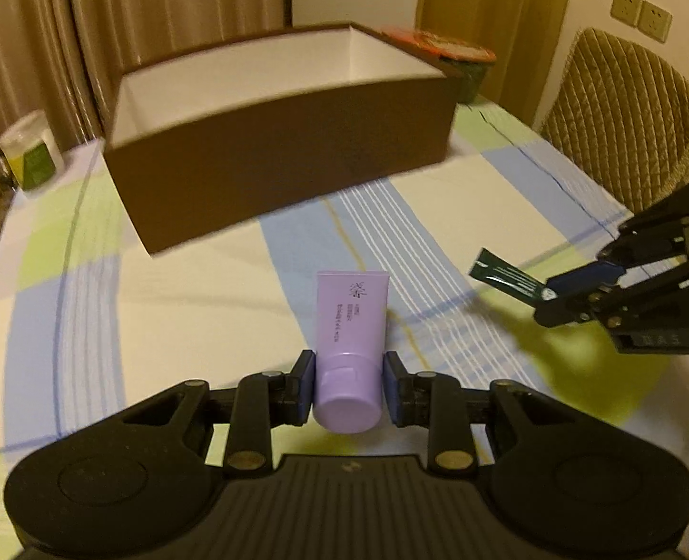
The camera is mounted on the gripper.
I need the actual distance from the spot at pixel 587,380 to the woven chair at 630,121, not the on-screen one. In millimeters, please. Reply in plain English. -> 730 mm or so.
From the camera's point of view, how much farther is the woven chair at 630,121 than the open brown cardboard box at 282,159 in millimeters? Reply in plain English. -> 271 mm, approximately.
Which one's further back, the lilac tube at 351,321 or the spot at pixel 299,312? Reply in plain English. -> Farther: the spot at pixel 299,312
Roughly how far is the open brown cardboard box at 282,159 from the lilac tube at 351,321 in the actual scene in millimeters? Reply in plain English. -> It comes to 191 mm.
Tell me how far into the scene the spot at pixel 115,323 sits, measured from the camera. In millimeters, please. Reply in plain English. -> Approximately 250 mm.
